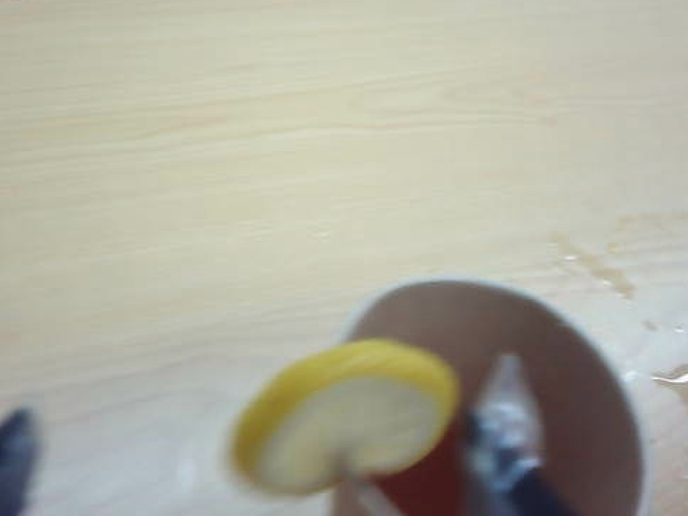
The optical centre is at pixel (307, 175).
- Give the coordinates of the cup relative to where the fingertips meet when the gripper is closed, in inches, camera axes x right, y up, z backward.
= (2.1, 0.0, -3.1)
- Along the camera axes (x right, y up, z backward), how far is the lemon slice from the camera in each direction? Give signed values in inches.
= (0.4, -1.8, -5.2)
